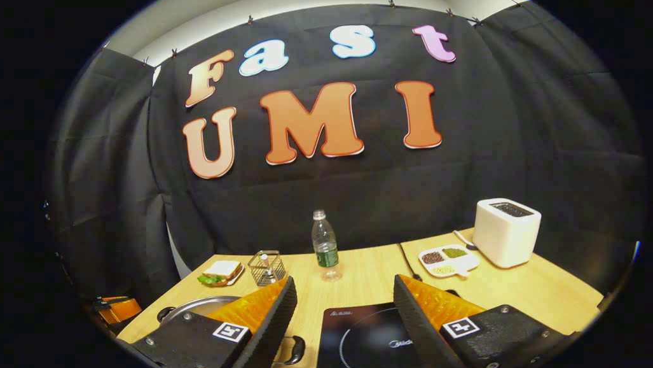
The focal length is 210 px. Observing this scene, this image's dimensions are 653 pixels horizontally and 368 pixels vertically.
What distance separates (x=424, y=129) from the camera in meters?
0.665

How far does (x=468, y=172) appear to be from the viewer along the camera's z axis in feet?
2.194

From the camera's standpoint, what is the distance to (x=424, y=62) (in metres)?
0.622

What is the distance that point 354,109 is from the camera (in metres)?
0.676

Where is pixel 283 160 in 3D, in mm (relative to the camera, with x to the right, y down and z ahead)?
(-156, -97, 717)

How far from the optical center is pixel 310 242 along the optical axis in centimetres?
75.5

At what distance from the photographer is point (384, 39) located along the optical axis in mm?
621

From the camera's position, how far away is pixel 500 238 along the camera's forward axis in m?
0.334

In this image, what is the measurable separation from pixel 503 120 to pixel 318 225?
3.084 feet

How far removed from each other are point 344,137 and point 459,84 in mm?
569

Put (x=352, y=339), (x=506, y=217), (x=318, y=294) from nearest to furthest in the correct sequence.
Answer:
1. (x=352, y=339)
2. (x=506, y=217)
3. (x=318, y=294)

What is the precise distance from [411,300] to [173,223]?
0.954 m

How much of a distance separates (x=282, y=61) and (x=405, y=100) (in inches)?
20.31

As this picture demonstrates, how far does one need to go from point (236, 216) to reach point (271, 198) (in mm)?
183

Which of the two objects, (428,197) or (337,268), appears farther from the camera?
(428,197)

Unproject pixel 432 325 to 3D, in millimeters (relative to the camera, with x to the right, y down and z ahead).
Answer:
(48, 75, 63)

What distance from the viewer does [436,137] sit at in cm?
66.4

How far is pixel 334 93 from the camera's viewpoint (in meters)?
0.671

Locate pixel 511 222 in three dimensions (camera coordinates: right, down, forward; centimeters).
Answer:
(40.7, 9.3, 30.2)

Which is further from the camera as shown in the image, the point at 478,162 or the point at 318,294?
the point at 478,162

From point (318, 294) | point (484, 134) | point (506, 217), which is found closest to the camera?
point (506, 217)

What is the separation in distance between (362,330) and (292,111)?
755mm

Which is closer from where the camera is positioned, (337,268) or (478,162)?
(337,268)
